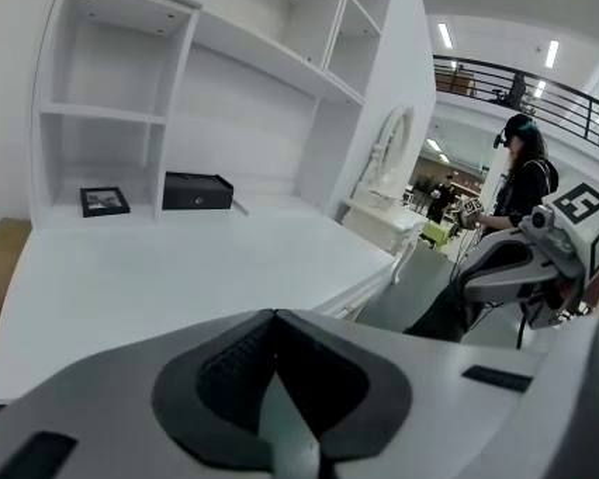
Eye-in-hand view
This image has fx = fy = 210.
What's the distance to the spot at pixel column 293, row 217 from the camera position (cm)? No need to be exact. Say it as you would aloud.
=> seventy-nine centimetres
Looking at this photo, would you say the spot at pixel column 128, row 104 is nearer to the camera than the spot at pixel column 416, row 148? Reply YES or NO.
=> YES
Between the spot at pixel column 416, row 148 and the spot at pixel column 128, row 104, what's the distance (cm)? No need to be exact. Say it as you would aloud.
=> two hundred forty-two centimetres
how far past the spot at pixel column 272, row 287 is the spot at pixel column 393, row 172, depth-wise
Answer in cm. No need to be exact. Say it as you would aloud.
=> one hundred thirty-five centimetres
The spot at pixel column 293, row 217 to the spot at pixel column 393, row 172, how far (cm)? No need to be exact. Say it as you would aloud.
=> one hundred thirty-nine centimetres
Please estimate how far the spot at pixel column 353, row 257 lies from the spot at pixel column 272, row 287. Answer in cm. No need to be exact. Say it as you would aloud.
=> thirty-three centimetres
